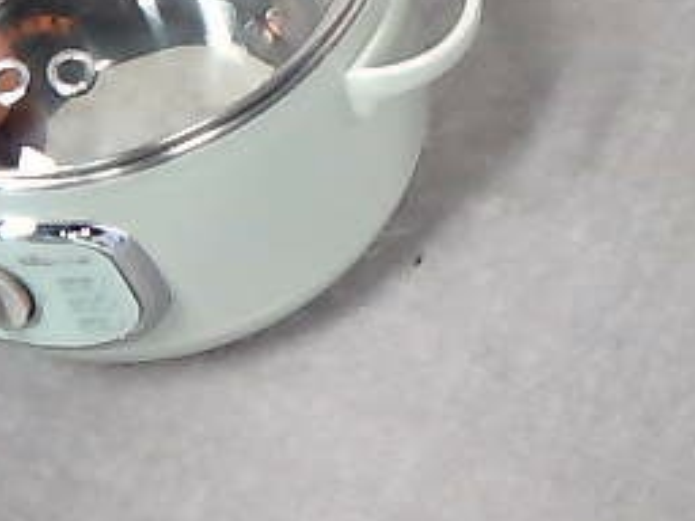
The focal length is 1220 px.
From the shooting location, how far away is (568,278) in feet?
1.683

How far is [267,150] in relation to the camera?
426 mm

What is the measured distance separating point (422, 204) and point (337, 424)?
112 millimetres

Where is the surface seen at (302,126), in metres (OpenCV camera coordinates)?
(-0.015, -0.046, 0.431)

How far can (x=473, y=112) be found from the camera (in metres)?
0.569

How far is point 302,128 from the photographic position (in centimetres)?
43.2

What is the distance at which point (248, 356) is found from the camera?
513 mm

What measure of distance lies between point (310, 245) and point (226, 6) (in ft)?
0.493

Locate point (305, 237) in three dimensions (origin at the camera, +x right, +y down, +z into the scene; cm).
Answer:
(-1.6, -0.9, 46.8)

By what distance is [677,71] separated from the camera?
1.853ft

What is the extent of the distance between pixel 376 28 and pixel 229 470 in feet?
0.593

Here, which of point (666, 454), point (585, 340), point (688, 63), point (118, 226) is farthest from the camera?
point (688, 63)

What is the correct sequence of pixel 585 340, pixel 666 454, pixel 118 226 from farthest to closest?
1. pixel 585 340
2. pixel 666 454
3. pixel 118 226

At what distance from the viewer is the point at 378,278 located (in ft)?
1.727

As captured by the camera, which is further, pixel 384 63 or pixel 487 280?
pixel 487 280

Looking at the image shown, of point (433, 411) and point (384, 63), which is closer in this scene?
point (384, 63)

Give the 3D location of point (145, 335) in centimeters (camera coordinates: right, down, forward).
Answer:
(-7.7, 2.9, 46.8)

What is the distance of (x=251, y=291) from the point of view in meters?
0.470

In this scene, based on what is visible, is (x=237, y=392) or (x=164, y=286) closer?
(x=164, y=286)

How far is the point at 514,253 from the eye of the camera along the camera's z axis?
52.4cm

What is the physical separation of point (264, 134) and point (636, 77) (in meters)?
0.220

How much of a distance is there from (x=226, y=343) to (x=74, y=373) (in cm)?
6.6
